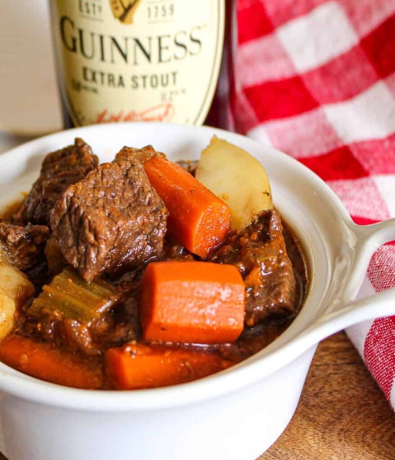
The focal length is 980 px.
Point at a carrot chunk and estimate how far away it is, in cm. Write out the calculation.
Location: (157, 366)
Edge pixels: (105, 367), (233, 363)
Apparent size = √((233 - 105)² + (367 - 363)²) = 128 px
Physical size ≈ 3.3 cm
Distance = focal length · physical size / apparent size = 980 · 3.3 / 128 = 25.3 cm
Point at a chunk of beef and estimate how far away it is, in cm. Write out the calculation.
Location: (109, 220)
Edge pixels: (69, 263), (148, 180)
Apparent size = √((148 - 69)² + (263 - 180)²) = 115 px
Physical size ≈ 3.2 cm
Distance = focal length · physical size / apparent size = 980 · 3.2 / 115 = 27.3 cm
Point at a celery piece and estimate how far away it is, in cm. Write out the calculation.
Location: (74, 298)
Edge pixels: (33, 301), (121, 294)
Apparent size = √((121 - 33)² + (301 - 294)²) = 88 px
Physical size ≈ 2.4 cm
Distance = focal length · physical size / apparent size = 980 · 2.4 / 88 = 26.7 cm
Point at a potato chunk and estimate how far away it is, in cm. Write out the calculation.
Location: (234, 179)
Edge pixels: (208, 145), (258, 212)
Apparent size = √((258 - 208)² + (212 - 145)²) = 84 px
Physical size ≈ 2.6 cm
Distance = focal length · physical size / apparent size = 980 · 2.6 / 84 = 30.3 cm
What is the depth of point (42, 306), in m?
0.27
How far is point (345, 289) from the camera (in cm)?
26.1
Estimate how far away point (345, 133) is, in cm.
41.6
